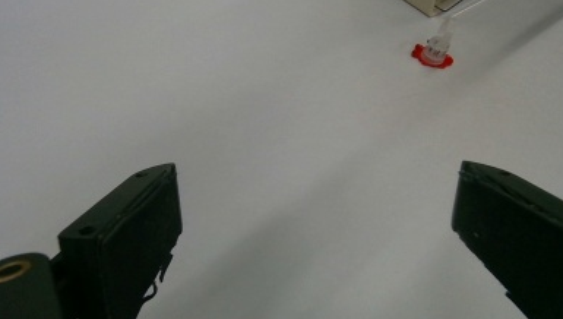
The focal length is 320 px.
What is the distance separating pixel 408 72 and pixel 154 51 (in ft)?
0.575

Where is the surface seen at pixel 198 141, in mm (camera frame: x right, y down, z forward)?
(-46, -10, 177)

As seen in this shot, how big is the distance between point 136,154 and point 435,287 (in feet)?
0.528

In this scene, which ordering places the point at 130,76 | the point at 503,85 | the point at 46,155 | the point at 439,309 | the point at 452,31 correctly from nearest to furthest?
the point at 439,309, the point at 46,155, the point at 130,76, the point at 503,85, the point at 452,31

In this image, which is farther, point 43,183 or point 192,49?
point 192,49

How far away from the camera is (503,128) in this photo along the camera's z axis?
0.199 m

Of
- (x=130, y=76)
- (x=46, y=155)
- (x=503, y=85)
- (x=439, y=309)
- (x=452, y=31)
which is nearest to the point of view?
(x=439, y=309)

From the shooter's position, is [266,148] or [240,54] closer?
[266,148]

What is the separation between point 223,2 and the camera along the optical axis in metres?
0.249

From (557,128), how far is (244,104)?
202mm

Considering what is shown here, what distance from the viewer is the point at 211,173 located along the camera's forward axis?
166mm

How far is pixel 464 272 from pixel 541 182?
0.081 meters

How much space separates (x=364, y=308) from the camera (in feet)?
0.445

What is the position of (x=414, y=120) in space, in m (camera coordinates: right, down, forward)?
(0.083, -0.024, 0.197)

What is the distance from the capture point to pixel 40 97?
18.5 cm

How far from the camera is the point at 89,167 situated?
0.163m

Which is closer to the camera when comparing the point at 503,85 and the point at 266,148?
the point at 266,148

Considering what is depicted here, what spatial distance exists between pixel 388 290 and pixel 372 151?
0.247 ft

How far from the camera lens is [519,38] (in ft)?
0.833

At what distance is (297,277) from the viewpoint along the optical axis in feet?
0.463

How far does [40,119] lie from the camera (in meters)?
0.177

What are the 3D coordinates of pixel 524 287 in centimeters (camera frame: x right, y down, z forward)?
(5.4, 2.9, 7.0)

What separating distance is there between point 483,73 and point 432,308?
17.4 cm
